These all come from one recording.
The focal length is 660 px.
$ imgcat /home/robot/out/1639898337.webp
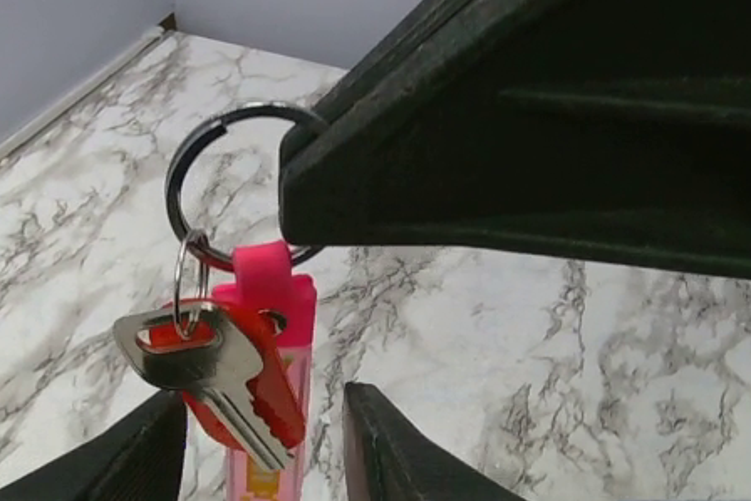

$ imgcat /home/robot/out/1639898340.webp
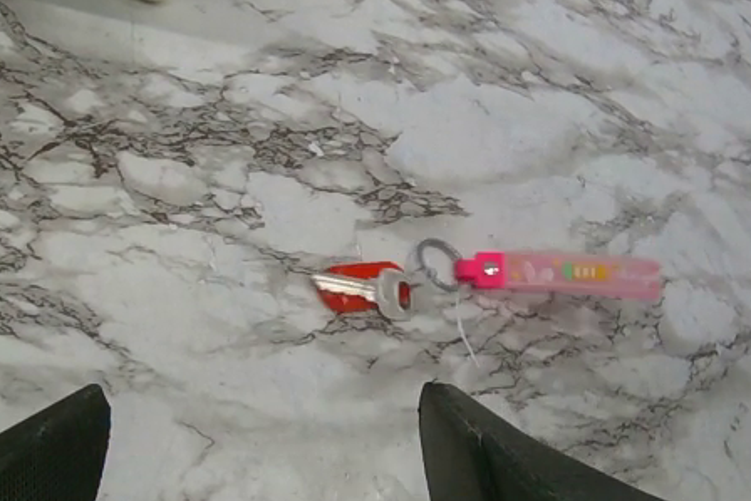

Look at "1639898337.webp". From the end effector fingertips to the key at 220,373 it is 4 cm.
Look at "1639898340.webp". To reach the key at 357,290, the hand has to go right.
